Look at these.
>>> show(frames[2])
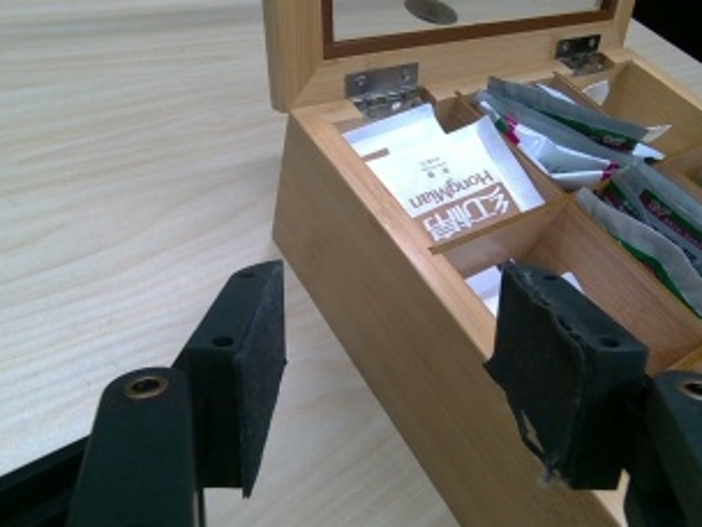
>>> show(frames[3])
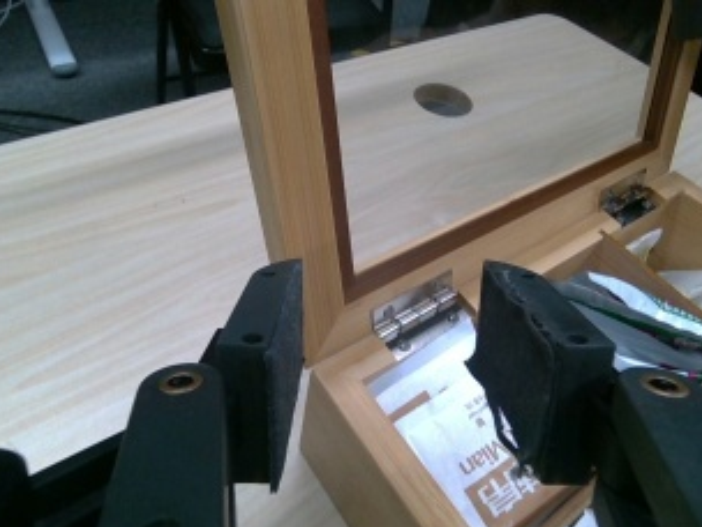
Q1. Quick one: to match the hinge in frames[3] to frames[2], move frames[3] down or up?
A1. up

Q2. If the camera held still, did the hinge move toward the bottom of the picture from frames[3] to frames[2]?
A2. no

